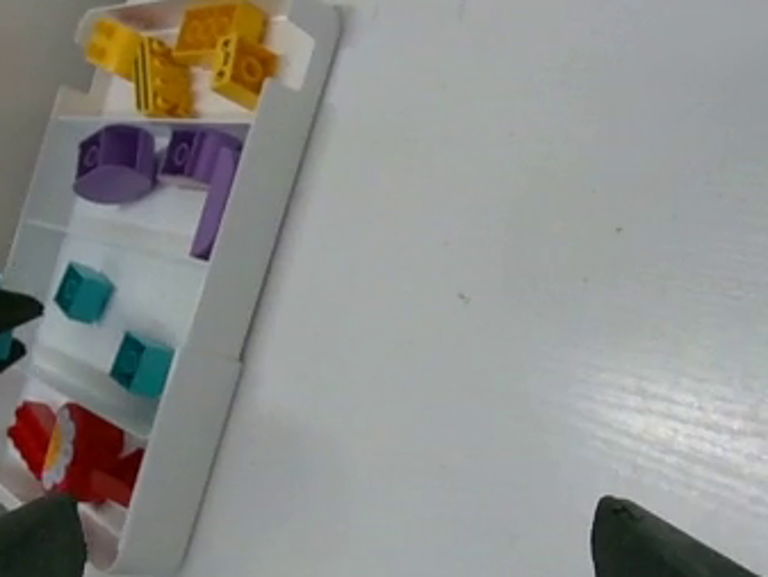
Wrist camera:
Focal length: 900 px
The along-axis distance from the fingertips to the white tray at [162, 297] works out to 34 cm.
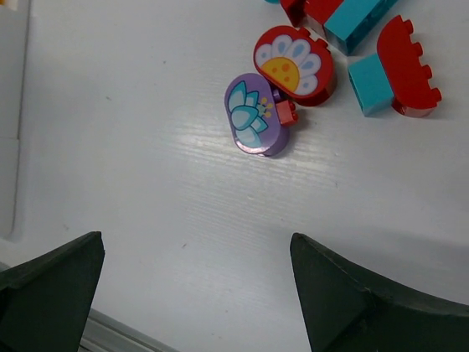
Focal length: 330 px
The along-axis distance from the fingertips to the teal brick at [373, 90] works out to 11 cm.
